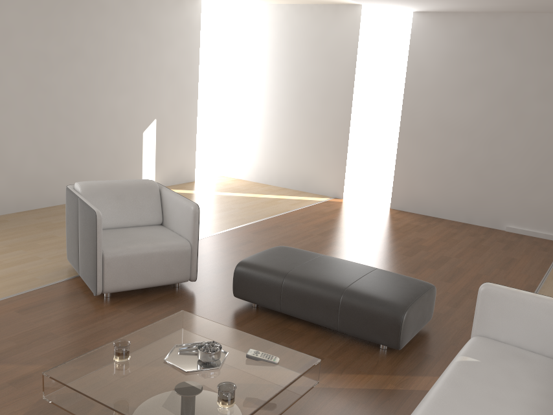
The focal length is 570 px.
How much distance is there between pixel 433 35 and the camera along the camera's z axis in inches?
275

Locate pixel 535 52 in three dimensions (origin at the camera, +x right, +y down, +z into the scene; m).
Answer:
(2.92, -1.74, 6.40)

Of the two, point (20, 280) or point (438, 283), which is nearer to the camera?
point (20, 280)

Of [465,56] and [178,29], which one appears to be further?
[178,29]

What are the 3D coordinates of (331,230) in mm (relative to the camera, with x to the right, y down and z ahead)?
(615, 252, 6356)

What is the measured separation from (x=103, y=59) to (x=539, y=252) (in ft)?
17.5

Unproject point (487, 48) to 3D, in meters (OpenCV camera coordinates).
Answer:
(2.47, -1.86, 6.68)

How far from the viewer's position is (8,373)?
121 inches

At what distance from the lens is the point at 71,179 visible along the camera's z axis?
21.9 feet

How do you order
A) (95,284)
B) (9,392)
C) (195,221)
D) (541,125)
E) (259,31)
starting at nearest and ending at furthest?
1. (9,392)
2. (95,284)
3. (195,221)
4. (541,125)
5. (259,31)

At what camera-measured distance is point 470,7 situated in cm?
631

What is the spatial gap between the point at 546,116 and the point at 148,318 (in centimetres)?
502

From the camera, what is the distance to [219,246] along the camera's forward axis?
549 centimetres

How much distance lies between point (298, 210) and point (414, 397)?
13.8 feet

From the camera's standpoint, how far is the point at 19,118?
6.00 meters

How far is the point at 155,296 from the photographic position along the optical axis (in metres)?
4.20

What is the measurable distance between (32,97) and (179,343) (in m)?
4.23

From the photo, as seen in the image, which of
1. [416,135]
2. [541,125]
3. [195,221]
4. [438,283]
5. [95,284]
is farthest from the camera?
[416,135]

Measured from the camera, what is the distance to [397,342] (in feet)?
11.3

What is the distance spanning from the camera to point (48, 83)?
6.20 m

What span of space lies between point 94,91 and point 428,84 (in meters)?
4.04

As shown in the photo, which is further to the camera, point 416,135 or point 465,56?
point 416,135

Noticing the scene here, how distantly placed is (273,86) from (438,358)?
5.62 metres
